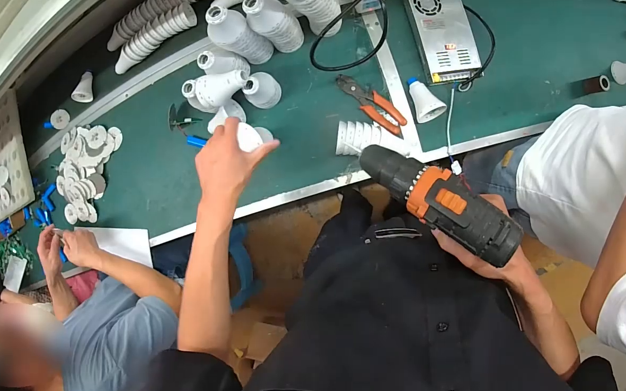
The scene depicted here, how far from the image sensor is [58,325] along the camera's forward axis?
584 mm

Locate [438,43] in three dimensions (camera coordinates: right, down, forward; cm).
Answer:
(24.9, -31.5, 57.5)

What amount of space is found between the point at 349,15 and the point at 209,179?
0.466m

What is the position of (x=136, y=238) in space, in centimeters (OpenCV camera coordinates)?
(-47.1, 10.4, 77.4)

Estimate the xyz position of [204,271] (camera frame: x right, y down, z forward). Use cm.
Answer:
(-15.2, 10.3, 42.8)

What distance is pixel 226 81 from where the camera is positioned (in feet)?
1.774

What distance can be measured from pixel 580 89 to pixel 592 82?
0.061 meters

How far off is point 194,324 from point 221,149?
25.9 centimetres

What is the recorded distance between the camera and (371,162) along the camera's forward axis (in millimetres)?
336

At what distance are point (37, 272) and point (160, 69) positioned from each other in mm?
943

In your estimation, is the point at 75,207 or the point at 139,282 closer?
the point at 139,282

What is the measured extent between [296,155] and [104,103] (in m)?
0.577

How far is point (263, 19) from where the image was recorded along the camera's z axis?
474 millimetres

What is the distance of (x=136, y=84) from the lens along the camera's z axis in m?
0.726

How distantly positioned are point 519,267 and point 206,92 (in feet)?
1.843

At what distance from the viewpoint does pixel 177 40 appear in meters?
0.688

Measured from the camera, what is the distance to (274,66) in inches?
26.87

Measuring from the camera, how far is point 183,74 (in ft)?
2.300

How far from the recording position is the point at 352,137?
1.990ft
